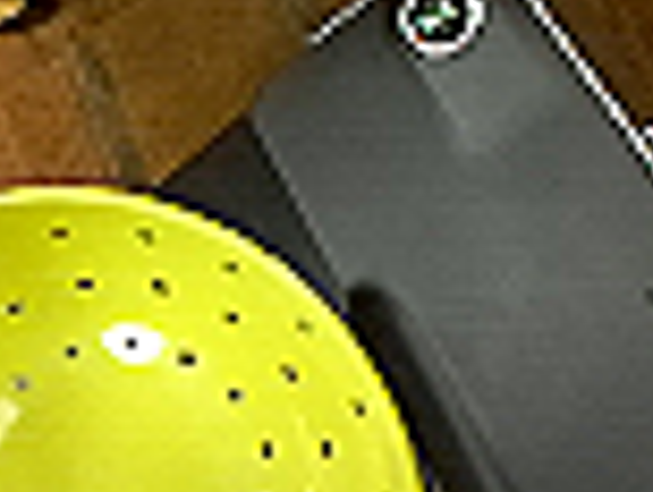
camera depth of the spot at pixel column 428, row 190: 53.8 centimetres
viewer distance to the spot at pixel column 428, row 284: 53.8 centimetres
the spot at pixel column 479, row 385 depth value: 52.2 centimetres
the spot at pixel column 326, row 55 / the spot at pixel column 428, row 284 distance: 18.9 centimetres
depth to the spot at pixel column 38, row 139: 106.1 centimetres
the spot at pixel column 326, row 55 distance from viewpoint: 57.5 centimetres
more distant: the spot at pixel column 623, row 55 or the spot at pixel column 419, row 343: The spot at pixel column 623, row 55
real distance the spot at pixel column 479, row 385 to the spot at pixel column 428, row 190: 13.7 centimetres
